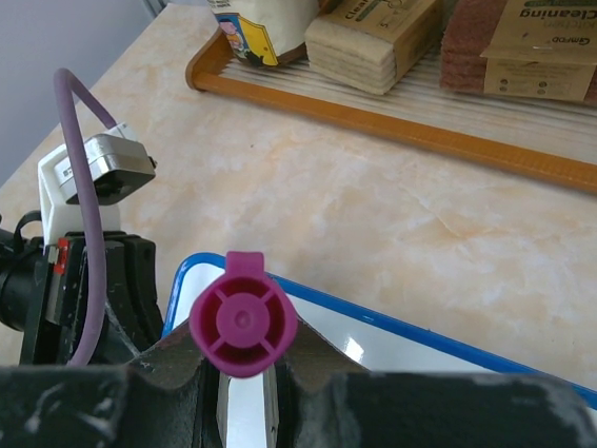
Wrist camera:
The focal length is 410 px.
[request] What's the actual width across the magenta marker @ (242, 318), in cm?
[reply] around 1.6 centimeters
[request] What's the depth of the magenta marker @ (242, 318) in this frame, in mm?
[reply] around 67 millimeters
